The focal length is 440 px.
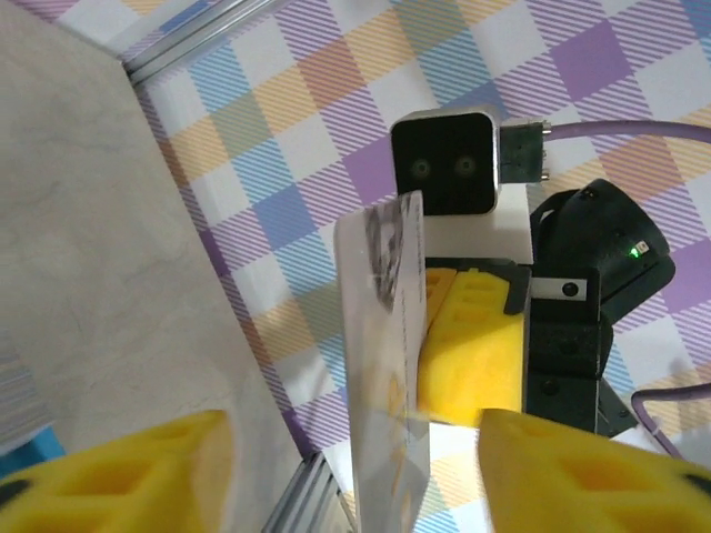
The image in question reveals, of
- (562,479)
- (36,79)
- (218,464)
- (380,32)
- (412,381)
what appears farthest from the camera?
(380,32)

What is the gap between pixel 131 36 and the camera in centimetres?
68.2

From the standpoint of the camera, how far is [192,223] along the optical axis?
2.276 ft

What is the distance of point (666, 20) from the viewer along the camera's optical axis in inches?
24.57

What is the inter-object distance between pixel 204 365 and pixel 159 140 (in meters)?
0.44

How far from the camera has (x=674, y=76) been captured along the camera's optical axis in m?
0.63

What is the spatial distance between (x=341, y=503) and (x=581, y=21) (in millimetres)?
867

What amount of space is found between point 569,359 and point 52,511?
172 millimetres

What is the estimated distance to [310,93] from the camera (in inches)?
28.52

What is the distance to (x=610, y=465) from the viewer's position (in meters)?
0.07

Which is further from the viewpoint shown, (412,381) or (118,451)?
(412,381)

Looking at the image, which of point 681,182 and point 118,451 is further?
point 681,182

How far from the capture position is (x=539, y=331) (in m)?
0.18

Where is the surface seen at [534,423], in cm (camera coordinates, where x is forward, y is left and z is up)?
(8.1, -3.5, -2.9)

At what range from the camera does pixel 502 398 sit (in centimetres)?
11.4

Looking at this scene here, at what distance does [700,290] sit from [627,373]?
0.16 m

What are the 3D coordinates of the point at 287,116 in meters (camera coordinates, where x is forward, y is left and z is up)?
(0.734, 0.105, 0.256)

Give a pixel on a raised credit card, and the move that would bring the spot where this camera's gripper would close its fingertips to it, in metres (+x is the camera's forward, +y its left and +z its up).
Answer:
[383, 355], offset (-0.006, -0.006, 0.018)
